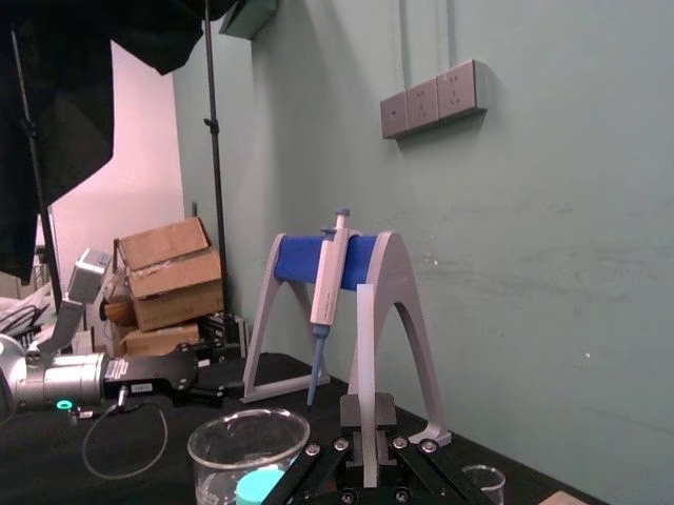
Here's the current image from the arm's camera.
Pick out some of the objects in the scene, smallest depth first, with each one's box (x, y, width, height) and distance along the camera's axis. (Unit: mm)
clear glass beaker: [187, 409, 123, 96]; 352 mm
small clear cup: [462, 464, 44, 41]; 378 mm
blue white pipette stand: [242, 231, 209, 256]; 456 mm
black cloth: [0, 354, 606, 151]; 513 mm
wall power socket: [380, 60, 109, 79]; 765 mm
black light stand: [204, 0, 25, 315]; 1170 mm
black cloth: [0, 0, 204, 280]; 1176 mm
cardboard box: [124, 324, 75, 32]; 1735 mm
cardboard box: [120, 218, 103, 113]; 1797 mm

